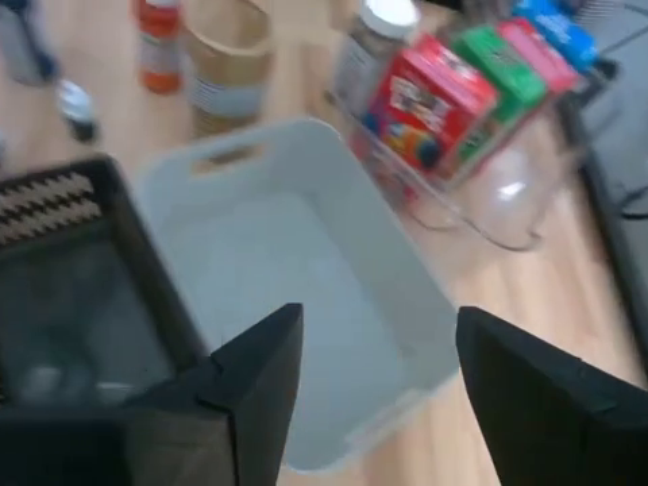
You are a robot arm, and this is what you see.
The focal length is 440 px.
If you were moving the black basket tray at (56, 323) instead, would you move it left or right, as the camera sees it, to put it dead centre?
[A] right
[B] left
A
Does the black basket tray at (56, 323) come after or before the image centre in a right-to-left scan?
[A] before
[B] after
B
